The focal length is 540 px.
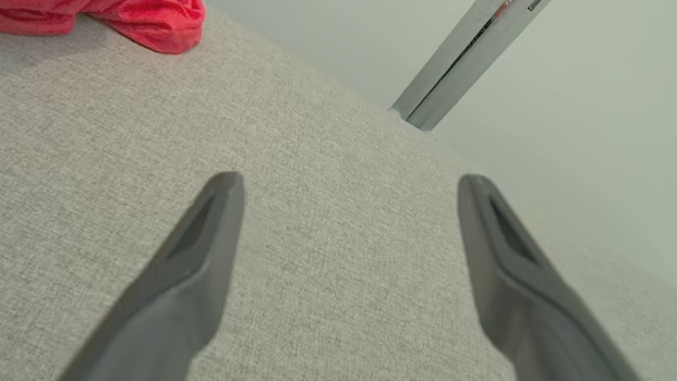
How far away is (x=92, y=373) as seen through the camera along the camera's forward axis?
0.06 metres

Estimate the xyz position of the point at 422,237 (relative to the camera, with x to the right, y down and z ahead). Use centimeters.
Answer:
(5.4, 3.0, 34.6)

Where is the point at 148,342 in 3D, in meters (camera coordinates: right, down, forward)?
(-0.025, 0.020, 0.070)

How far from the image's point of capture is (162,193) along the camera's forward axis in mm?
253

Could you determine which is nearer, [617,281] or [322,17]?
[617,281]

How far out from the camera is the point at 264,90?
367mm

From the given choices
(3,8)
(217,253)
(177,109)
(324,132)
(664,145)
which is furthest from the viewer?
(664,145)

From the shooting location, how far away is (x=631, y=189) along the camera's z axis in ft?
2.77

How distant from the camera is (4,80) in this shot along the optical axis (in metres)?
0.25

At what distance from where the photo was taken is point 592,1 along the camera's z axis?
678 millimetres

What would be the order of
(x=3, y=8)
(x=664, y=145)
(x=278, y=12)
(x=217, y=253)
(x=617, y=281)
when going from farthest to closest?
(x=664, y=145) > (x=278, y=12) > (x=617, y=281) > (x=3, y=8) > (x=217, y=253)

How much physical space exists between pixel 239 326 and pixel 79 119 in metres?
0.13

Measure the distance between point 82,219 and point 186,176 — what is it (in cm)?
5.9

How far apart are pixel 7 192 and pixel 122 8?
149mm

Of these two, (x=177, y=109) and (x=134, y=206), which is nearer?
(x=134, y=206)

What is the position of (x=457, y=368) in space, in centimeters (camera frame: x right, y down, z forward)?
(6.2, 9.3, 28.4)

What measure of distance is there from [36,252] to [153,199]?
58 millimetres

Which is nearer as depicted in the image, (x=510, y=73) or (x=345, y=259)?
(x=345, y=259)

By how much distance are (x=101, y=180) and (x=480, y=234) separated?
0.20m

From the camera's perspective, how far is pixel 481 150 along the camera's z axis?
824 mm

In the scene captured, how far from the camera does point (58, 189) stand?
224 mm

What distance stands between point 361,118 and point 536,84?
0.43 m

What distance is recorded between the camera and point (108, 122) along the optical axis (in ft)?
0.87
